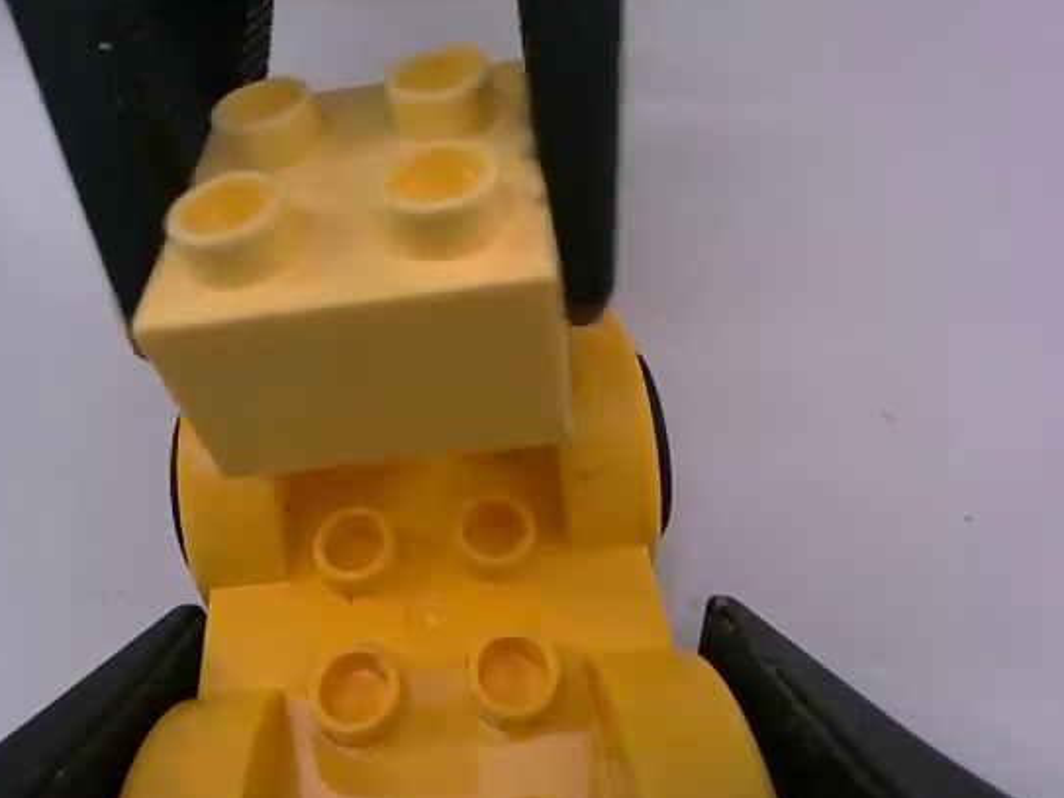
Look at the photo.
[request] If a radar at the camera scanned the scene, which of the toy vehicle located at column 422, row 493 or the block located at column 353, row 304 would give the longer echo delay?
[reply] the toy vehicle
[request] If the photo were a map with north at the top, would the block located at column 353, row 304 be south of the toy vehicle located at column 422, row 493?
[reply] no
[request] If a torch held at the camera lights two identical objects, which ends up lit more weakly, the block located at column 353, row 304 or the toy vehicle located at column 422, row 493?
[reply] the toy vehicle
